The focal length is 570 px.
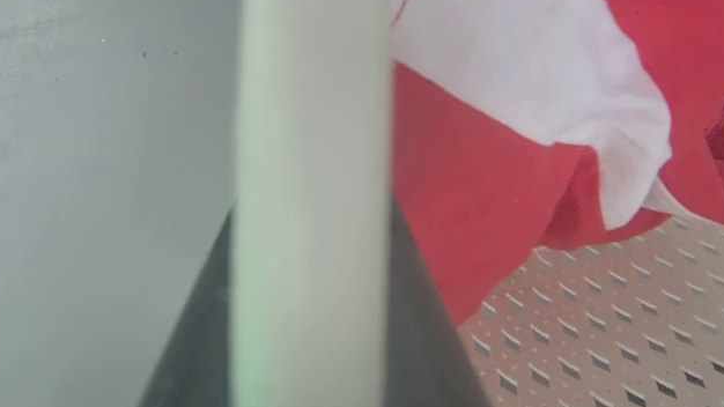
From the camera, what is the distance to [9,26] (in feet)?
0.875

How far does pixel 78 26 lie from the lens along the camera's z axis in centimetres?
27.7

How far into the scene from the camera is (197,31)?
29.1 cm

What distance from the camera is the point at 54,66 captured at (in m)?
0.276

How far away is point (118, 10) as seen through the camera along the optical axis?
0.919ft

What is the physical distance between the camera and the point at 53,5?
27.1 centimetres

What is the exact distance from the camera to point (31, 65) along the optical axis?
273 millimetres
